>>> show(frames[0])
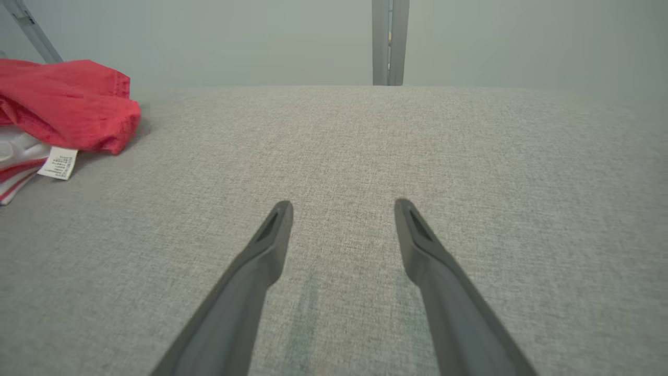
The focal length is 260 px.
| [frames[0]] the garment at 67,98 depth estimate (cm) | 23.9 |
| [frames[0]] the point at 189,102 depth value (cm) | 34.1 |
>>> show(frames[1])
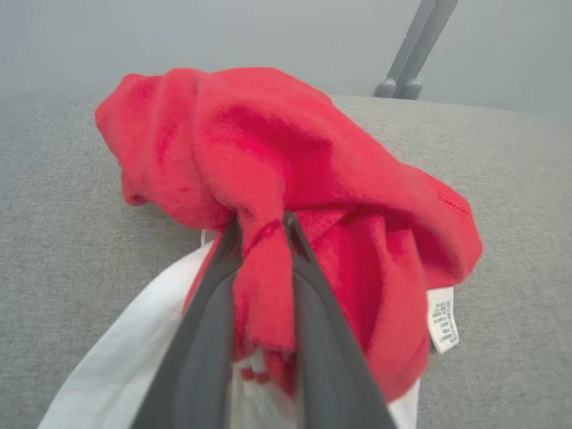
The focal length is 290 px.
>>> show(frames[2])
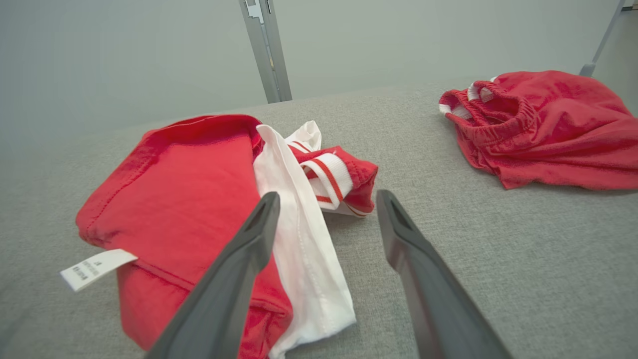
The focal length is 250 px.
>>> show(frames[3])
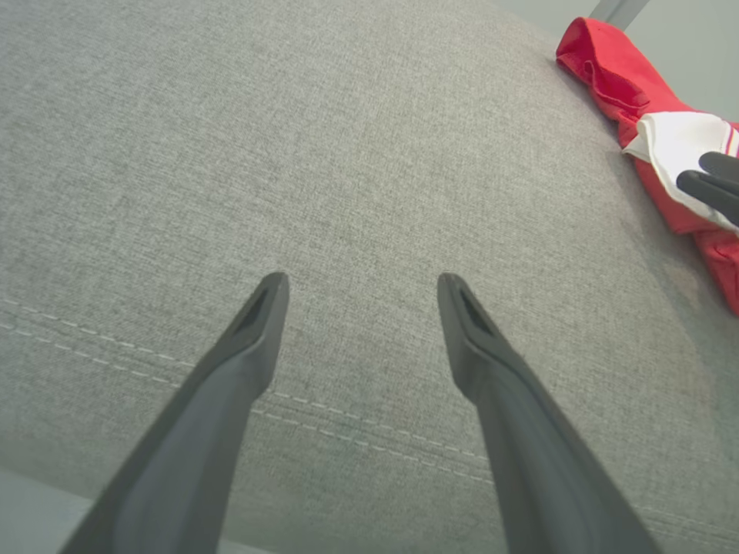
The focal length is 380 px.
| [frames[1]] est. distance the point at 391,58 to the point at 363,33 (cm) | 8.8 |
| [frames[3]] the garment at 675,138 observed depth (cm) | 21.7 |
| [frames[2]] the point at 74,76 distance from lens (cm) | 63.2 |
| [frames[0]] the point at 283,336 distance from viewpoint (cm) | 11.9 |
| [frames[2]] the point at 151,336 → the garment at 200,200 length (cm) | 8.0 |
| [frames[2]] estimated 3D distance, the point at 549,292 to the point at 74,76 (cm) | 100.1 |
